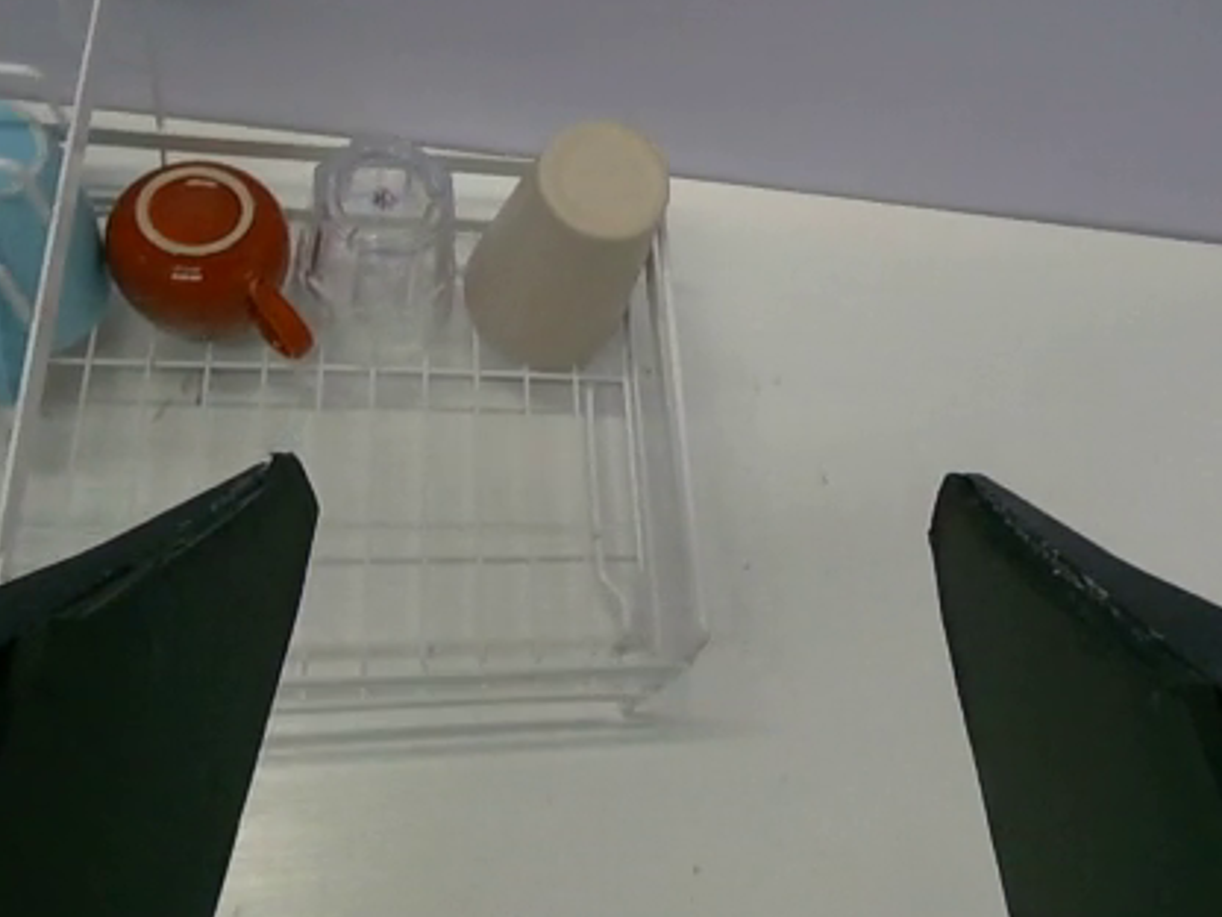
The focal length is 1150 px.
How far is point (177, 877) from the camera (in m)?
0.111
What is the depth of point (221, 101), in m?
0.668
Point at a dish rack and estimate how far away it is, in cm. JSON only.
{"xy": [503, 580], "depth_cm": 59.3}
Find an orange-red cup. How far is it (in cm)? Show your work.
Location: (195, 230)
Opposite edges: (107, 228), (287, 267)
Apparent span = sqrt((287 - 107)^2 + (267 - 228)^2) = 184 px
Actual span ≈ 8.1 cm
Depth = focal length * actual span / apparent span = 1150 * 8.1 / 184 = 50.6 cm
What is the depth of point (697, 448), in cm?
66.2
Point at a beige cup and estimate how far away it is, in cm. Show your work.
Location: (556, 265)
Opposite edges: (502, 208), (636, 275)
Apparent span = sqrt((636 - 502)^2 + (275 - 208)^2) = 150 px
Actual span ≈ 6.9 cm
Depth = focal length * actual span / apparent span = 1150 * 6.9 / 150 = 52.9 cm
